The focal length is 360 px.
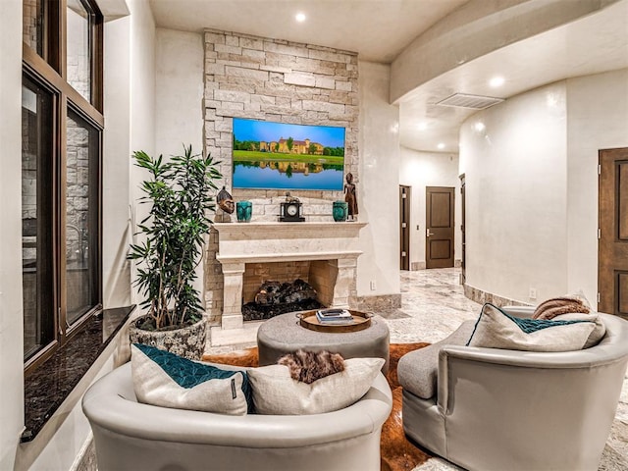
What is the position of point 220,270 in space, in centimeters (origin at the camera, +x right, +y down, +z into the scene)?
(-112, 42, 433)

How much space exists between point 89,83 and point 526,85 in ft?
15.0

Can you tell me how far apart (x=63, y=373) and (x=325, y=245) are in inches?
123

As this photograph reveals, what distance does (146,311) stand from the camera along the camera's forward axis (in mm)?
3238

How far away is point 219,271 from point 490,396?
10.9 ft

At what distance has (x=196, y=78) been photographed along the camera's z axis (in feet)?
13.8

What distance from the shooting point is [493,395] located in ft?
5.34

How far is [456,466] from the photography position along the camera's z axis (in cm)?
182

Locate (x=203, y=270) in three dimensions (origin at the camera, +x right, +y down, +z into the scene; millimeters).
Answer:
(-1303, 411, 4266)

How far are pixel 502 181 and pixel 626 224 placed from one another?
1.48 meters

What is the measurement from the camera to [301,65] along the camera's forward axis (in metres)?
4.54

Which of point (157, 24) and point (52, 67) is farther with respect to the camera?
point (157, 24)

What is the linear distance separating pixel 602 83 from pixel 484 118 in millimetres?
1533

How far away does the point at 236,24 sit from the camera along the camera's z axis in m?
4.06

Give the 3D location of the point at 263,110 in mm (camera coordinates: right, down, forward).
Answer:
(-615, -1523, 4398)

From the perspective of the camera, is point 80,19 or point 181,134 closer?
point 80,19

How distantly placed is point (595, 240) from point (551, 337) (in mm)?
3257

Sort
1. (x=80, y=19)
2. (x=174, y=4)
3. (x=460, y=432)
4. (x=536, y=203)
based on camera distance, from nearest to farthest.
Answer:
(x=460, y=432) → (x=80, y=19) → (x=174, y=4) → (x=536, y=203)

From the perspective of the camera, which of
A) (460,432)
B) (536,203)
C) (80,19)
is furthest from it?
(536,203)

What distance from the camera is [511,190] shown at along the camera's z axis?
4863mm

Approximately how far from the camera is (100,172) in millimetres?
2674

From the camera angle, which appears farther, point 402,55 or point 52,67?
point 402,55

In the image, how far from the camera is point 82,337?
210 centimetres
